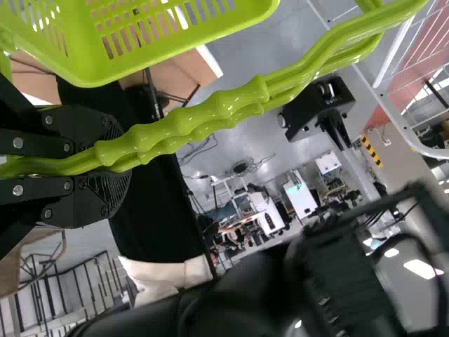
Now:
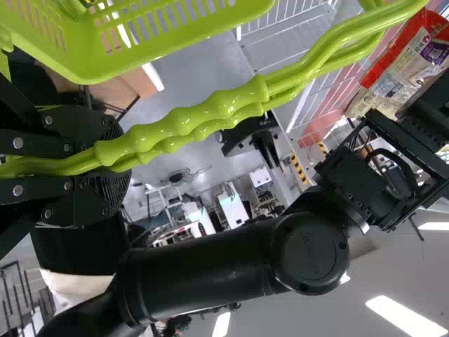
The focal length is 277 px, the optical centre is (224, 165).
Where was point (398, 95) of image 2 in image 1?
out of view
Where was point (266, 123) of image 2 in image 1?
[333, 101]
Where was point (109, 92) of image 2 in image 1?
[171, 82]
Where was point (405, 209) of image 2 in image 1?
out of view
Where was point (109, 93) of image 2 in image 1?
[170, 84]
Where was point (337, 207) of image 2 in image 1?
out of view
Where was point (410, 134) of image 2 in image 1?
out of view
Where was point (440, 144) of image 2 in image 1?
out of view
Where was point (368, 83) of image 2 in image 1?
out of view
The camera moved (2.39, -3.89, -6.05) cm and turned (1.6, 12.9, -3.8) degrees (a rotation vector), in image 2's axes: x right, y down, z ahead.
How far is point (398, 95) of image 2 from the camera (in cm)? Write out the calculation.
Same point in image 1: out of view, so can't triangulate
Depth: about 43.6 cm
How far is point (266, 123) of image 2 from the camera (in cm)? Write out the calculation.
Same point in image 1: (333, 101)
Lens distortion: small
Without the rotation = (333, 101) rotated by (-1.6, -12.9, 3.8) degrees = (269, 118)
Parallax in y = 118 - 123 = -5 px, too small to triangulate
Depth: about 259.6 cm
